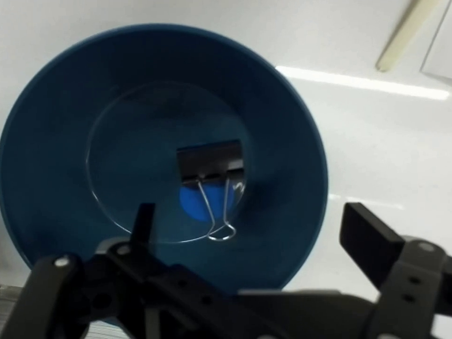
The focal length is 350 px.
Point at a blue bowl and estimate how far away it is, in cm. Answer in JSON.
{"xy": [157, 88], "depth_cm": 22.5}
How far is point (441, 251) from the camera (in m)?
0.115
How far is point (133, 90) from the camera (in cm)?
22.3
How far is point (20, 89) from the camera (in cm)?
23.2
